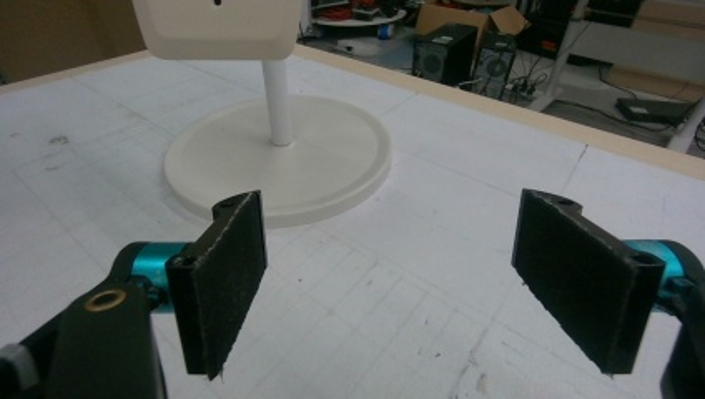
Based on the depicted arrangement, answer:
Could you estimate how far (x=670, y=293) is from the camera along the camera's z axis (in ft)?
0.223

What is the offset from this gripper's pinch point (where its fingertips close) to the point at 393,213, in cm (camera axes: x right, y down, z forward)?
(2.3, 0.5, 17.1)

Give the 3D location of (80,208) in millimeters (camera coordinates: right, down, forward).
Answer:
(-216, 8, 285)

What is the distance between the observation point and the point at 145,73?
0.509 meters

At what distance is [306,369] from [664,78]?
2.539m

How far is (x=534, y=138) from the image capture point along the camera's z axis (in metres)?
0.375

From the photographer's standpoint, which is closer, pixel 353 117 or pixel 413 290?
pixel 413 290

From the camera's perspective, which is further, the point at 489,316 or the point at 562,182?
the point at 562,182

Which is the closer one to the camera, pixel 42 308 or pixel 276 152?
pixel 42 308

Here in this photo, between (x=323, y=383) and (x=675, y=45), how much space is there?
2.015 metres

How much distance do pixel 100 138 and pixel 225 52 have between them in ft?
0.666

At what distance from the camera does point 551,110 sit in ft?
6.216

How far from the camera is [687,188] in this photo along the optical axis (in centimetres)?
31.3

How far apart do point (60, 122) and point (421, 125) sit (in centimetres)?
39.8

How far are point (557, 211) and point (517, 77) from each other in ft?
7.372

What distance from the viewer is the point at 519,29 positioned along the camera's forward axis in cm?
246.8

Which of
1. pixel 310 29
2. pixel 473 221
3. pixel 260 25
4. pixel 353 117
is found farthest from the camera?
pixel 310 29

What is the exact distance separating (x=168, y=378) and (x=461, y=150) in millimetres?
300

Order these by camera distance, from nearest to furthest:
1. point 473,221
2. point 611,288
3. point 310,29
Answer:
1. point 611,288
2. point 473,221
3. point 310,29

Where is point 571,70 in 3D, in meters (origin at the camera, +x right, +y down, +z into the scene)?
(1.432, -0.839, 2.345)

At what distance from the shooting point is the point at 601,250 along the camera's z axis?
0.071m

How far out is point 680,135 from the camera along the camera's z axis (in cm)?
151.7

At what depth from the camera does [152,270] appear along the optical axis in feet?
0.245

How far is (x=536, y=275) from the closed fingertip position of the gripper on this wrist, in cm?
4.5

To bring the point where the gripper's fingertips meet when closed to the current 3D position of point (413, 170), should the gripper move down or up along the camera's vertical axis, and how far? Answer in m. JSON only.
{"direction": "up", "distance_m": 0.033}

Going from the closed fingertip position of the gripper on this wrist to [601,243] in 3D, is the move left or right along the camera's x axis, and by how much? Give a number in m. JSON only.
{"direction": "right", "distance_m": 0.041}

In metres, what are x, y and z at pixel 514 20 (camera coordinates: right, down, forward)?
(1.106, -1.213, 2.442)
